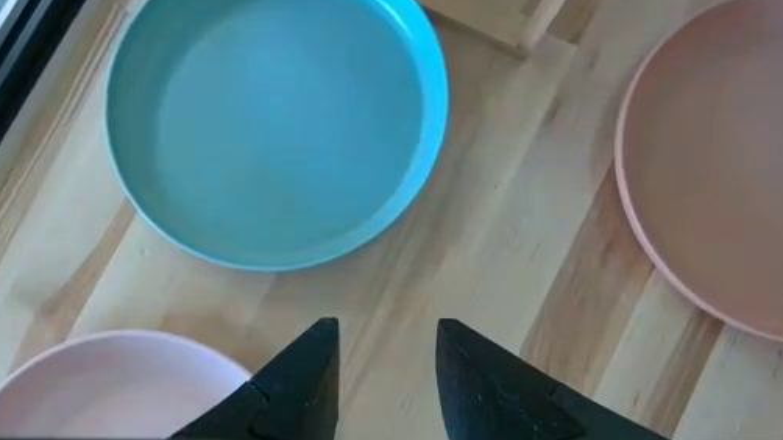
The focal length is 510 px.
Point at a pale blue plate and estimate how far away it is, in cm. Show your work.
Location: (276, 106)
Edge pixels: (106, 120), (445, 120)
Apparent size = 445 − 106 = 339 px
True size ≈ 18.6 cm
Distance = focal length × true size ÷ apparent size = 510 × 18.6 ÷ 339 = 28.0 cm
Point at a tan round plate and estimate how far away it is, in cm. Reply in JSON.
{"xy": [730, 122], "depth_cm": 27.6}
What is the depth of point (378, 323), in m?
0.275
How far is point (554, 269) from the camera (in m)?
0.273
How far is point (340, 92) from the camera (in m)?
0.289
